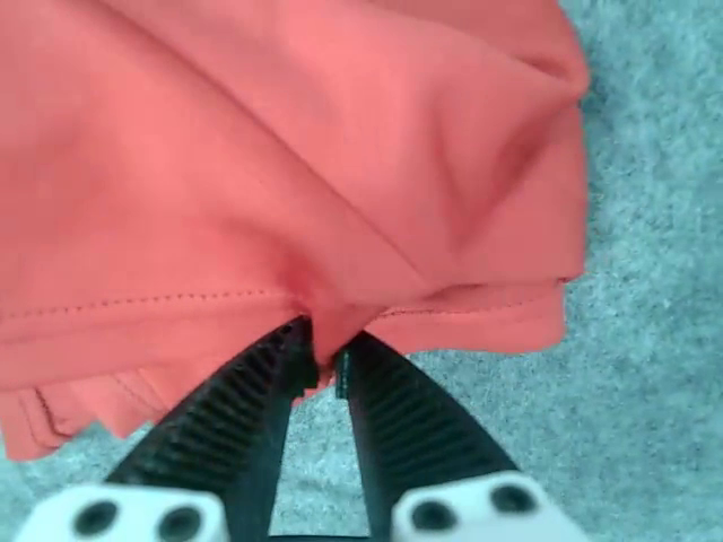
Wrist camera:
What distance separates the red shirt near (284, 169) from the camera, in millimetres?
It's 132 mm away.

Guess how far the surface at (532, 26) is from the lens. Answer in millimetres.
I'd say 115 mm.

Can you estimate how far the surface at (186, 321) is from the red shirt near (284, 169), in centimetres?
Estimated: 5.3 cm.

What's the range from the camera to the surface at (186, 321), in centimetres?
14.8 cm.

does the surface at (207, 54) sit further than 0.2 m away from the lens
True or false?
false

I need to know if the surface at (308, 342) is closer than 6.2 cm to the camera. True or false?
false

